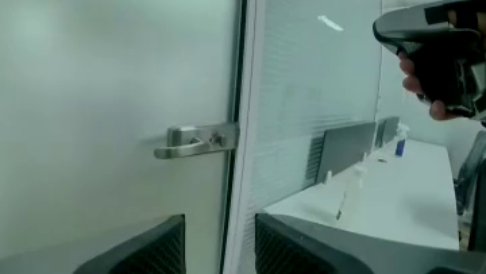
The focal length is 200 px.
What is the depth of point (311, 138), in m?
0.76
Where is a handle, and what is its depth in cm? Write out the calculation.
Pixel: (196, 139)
Edges: (163, 144), (236, 135)
Size in the image = √((236 - 163)² + (144 - 135)²) = 74 px
Real size ≈ 18.3 cm
Depth = focal length × real size / size in the image = 200 × 18.3 / 74 = 49.5 cm
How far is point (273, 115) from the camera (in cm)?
60.2
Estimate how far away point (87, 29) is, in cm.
30.4
